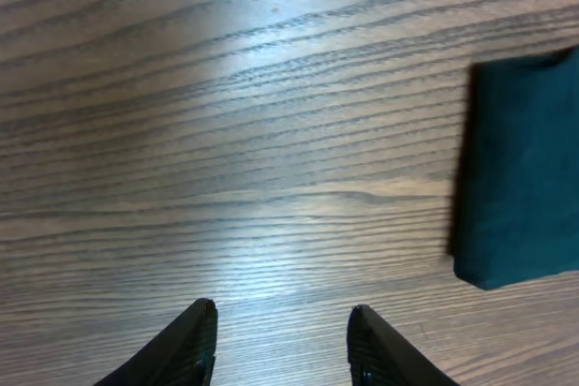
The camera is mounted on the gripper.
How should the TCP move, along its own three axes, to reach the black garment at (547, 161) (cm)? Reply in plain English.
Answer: Relative to the gripper's fingertips, the black garment is positioned 15.2 centimeters right, 0.1 centimeters up and 11.7 centimeters forward.
